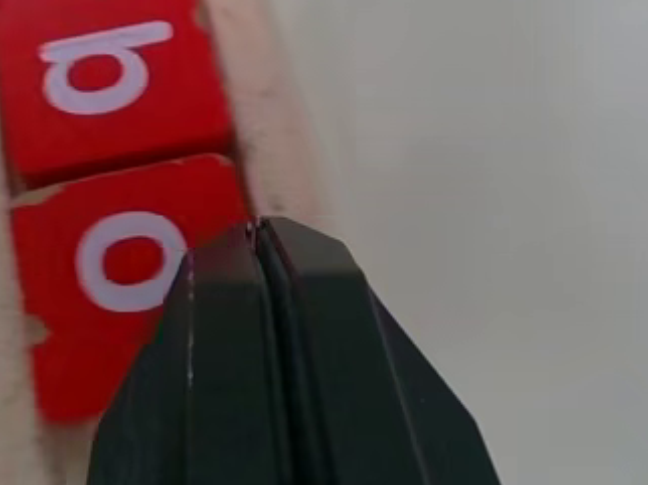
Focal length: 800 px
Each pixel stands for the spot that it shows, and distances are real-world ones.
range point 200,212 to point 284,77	27 mm.
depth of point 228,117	111 mm.
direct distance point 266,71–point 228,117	11 mm.
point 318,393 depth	66 mm.
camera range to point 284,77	118 mm.
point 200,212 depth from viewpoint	104 mm.
